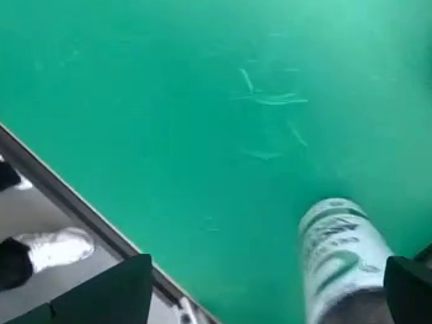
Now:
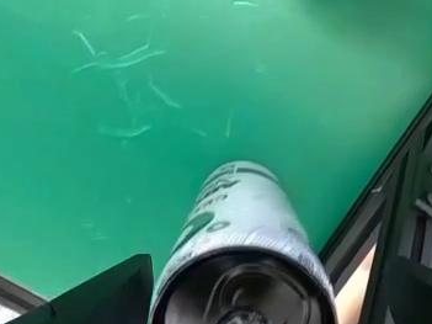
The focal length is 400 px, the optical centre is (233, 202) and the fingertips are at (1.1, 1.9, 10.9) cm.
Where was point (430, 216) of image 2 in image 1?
out of view
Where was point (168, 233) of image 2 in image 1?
[271, 239]
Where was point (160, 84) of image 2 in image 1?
[296, 124]
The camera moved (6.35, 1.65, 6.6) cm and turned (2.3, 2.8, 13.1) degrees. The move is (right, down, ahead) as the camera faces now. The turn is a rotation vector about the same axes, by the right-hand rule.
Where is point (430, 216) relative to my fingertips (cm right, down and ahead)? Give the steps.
In image 1: out of view, so can't triangulate
Estimated depth ≈ 19.0 cm
Right of the camera = (x - centre x) × depth / focal length = (430 - 233) × 19.0 / 400 = 9.4 cm
Down from the camera = (y - centre y) × depth / focal length = (216 - 202) × 19.0 / 400 = 0.7 cm
Offset = (right, down, depth) - fingertips = (9.4, 0.7, 19.0) - (1.1, 1.9, 10.9) = (8.3, -1.2, 8.1) cm
Between the fingers? no
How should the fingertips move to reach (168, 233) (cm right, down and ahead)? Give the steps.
In image 1: (271, 239)
Lens distortion: small
Corrected for the turn = (271, 239) rotated by (-2.3, -2.8, -13.1) degrees = (261, 248)
Disparity in x = 261 - 168 = 93 px
Pixels from centre = 261 - 233 = 28 px
Depth = (focal length × move right - pixels from centre × move ahead) / disparity = (400 × 6.35 - 28 × 6.6) / 93 = (2540 - 184.8) / 93 = 2355.2 / 93 = 25.3 cm
Right of the camera = (x - centre x) × depth / focal length = (168 - 233) × 25.3 / 400 = -4.1 cm
Down from the camera = (y - centre y) × depth / focal length = (233 - 202) × 25.3 / 400 = 2.0 cm
Offset = (right, down, depth) - fingertips = (-4.1, 2.0, 25.3) - (1.1, 1.9, 10.9) = (-5.2, 0.1, 14.4) cm
Between the fingers? no
